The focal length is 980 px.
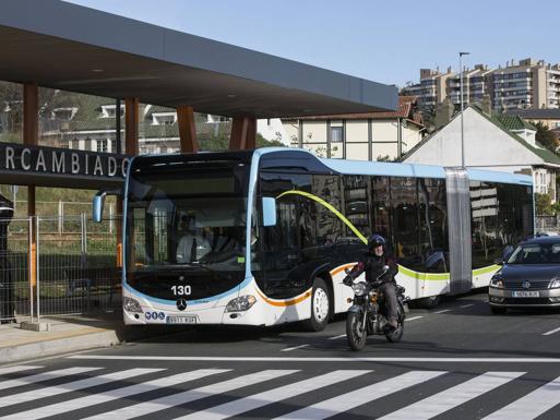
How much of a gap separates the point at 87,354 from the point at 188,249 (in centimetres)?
231

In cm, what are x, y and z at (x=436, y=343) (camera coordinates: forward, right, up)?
(1523, 242, -207)

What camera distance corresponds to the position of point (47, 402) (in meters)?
10.6

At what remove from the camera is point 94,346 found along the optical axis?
54.5ft

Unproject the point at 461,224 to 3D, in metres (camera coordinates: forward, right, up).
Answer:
(24.33, 4.49, -0.35)

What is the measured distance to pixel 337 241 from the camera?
18288 millimetres

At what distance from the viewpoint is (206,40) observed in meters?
19.8

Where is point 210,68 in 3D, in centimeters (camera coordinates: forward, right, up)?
(2016, -143, 291)

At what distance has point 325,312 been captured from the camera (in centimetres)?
1765

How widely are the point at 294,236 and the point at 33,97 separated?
7650mm

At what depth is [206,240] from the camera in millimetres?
16121

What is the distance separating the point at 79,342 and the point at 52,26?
523 centimetres

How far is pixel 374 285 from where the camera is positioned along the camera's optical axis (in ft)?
49.5

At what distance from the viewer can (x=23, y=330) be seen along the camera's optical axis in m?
17.5

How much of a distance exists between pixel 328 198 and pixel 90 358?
18.2 ft

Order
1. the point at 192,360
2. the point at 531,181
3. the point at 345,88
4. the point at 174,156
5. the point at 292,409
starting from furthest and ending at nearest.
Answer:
the point at 531,181 > the point at 345,88 > the point at 174,156 > the point at 192,360 > the point at 292,409

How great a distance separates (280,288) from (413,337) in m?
2.34

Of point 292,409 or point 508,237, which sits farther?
point 508,237

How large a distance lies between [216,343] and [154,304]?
1.32m

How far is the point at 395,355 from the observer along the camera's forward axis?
13852 millimetres

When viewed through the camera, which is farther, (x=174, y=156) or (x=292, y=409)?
(x=174, y=156)

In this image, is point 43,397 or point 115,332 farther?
point 115,332

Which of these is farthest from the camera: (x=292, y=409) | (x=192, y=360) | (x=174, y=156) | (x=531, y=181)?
(x=531, y=181)
